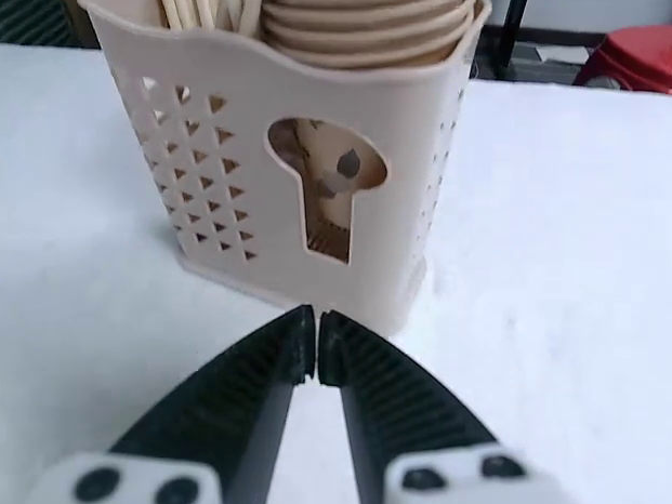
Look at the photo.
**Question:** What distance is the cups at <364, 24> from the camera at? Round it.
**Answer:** The depth is 0.14 metres.

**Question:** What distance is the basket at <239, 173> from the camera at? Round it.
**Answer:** The depth is 0.21 metres.

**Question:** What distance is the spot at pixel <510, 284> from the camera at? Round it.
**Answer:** The depth is 0.29 metres.

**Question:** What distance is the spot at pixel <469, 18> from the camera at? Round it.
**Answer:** The depth is 0.16 metres.

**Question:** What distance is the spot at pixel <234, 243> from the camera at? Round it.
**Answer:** The depth is 0.26 metres.

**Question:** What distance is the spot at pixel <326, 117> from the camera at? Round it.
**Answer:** The depth is 0.17 metres.

